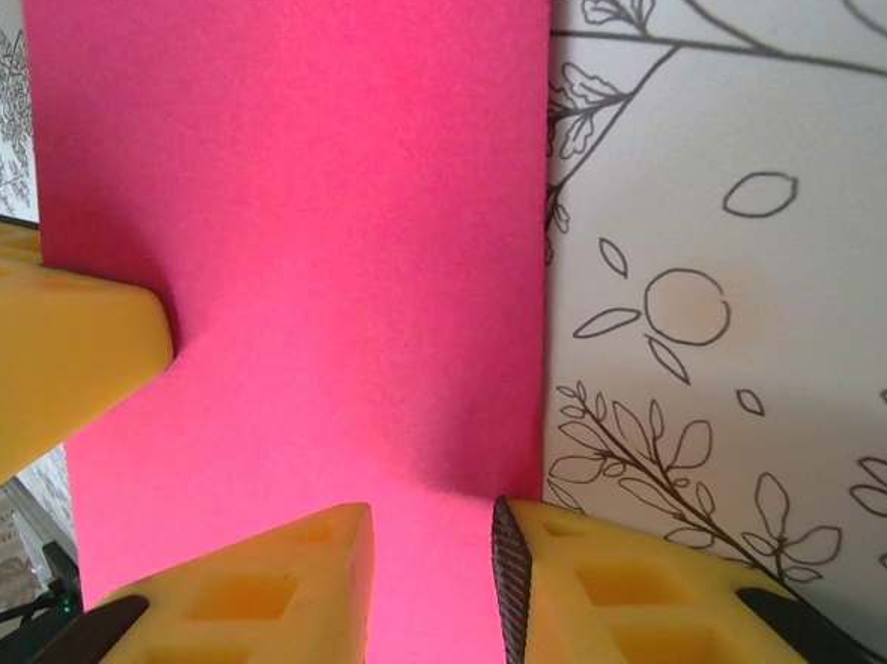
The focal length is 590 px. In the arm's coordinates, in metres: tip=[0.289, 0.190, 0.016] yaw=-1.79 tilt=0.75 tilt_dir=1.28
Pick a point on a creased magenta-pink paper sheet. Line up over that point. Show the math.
Creased magenta-pink paper sheet: at (293, 134)
Where the gripper would land: (441, 525)
Offset right in the picture ≈ -0.026 m
Offset up in the picture ≈ 0.060 m
Picture right, in the arm's axes = (cos(yaw), sin(yaw)) = (cos(-1.79), sin(-1.79)) = (-0.217, -0.976)
Picture up, in the arm's axes = (-sin(yaw), cos(yaw)) = (0.976, -0.217)
Move = offset right * picture right + offset up * picture up = -0.026 * (-0.217, -0.976) + 0.060 * (0.976, -0.217) = (0.064, 0.012) m
Goal = tip + move = (0.289, 0.190) + (0.064, 0.012) = (0.353, 0.202) m
Distance to move = sqrt(0.064^2 + 0.012^2) = 0.065 m
Lined up before moving (within 0.02 m)? 0.065 >= 0.02, so no
